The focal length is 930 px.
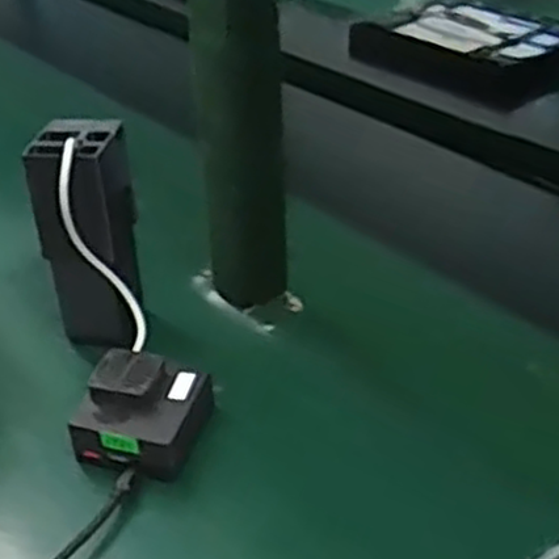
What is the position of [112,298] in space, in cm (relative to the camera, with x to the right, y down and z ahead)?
(-11.9, 1.4, 64.8)

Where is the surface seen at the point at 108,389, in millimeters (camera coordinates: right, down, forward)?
(-108, 69, 570)

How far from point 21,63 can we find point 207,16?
0.740 meters

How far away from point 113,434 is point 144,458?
0.081 ft

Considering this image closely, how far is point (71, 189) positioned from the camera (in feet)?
1.937

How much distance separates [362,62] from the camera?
1.182 m

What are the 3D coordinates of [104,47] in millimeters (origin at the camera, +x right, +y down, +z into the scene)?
(-477, -624, 2513)

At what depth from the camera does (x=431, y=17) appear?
120.3 cm

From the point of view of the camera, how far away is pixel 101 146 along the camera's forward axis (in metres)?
0.599

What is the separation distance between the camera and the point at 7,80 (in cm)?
125.3

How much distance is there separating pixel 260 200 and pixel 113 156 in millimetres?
114

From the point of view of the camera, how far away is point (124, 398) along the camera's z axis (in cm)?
57.3

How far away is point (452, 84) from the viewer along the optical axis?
109.4 cm

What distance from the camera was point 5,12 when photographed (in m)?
2.601

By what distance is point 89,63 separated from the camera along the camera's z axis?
252.1cm

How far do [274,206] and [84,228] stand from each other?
0.144 m
